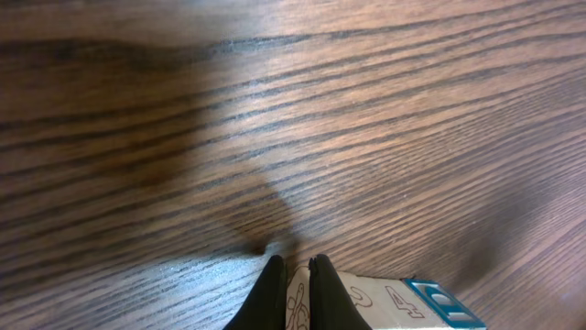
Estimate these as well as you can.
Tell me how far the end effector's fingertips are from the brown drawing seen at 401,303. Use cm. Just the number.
5.5
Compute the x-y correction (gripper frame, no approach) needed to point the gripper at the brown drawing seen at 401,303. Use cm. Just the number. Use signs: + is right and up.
4.4, -3.1
